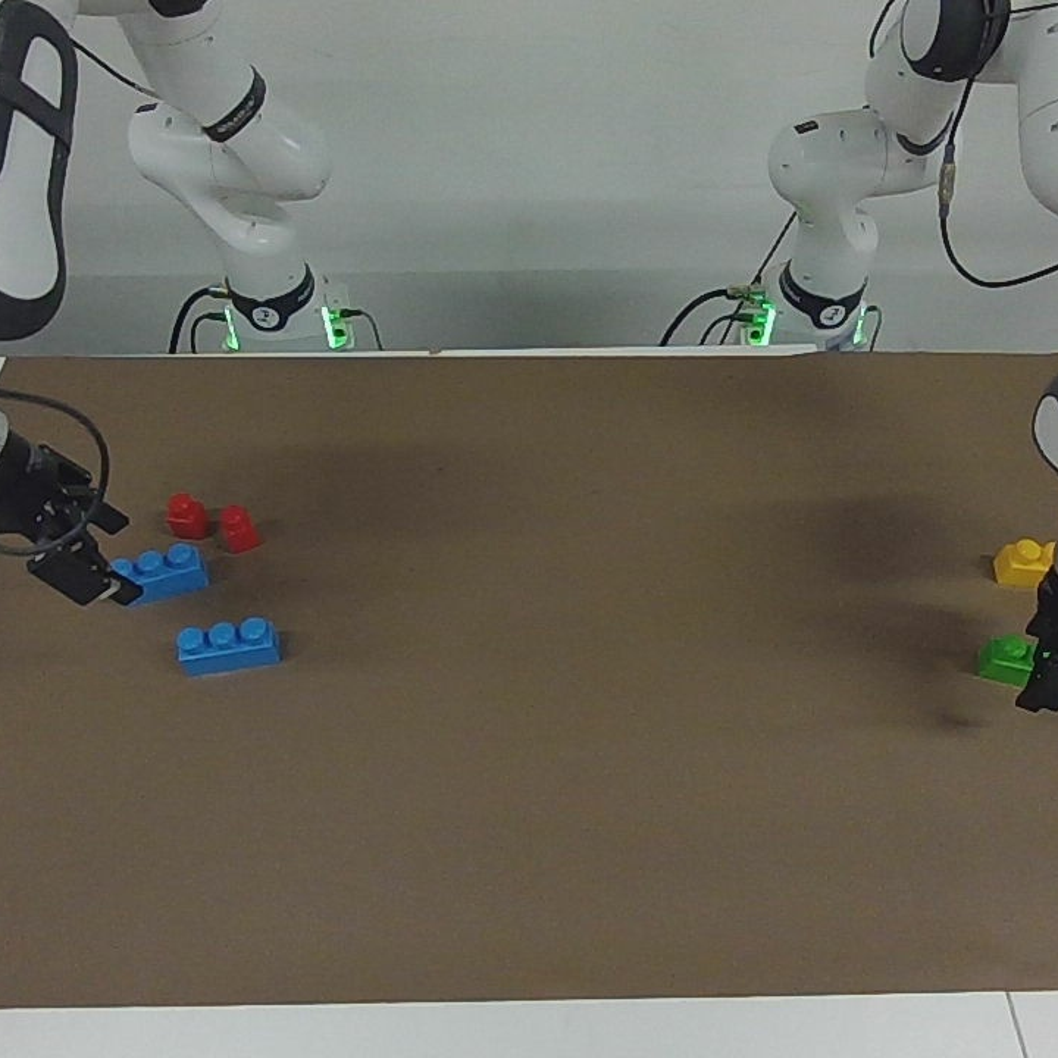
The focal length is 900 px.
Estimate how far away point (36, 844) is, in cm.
85.1
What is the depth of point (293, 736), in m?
0.919
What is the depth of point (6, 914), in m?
0.814
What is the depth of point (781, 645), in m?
0.991
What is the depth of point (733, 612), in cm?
101.4
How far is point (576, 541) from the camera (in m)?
1.067
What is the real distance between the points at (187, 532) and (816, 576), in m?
0.731
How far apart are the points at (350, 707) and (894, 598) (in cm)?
61.2
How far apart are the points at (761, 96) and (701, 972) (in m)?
1.449
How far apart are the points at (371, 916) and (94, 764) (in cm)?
32.3
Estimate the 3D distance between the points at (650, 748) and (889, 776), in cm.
24.0
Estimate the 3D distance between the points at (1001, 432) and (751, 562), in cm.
40.4
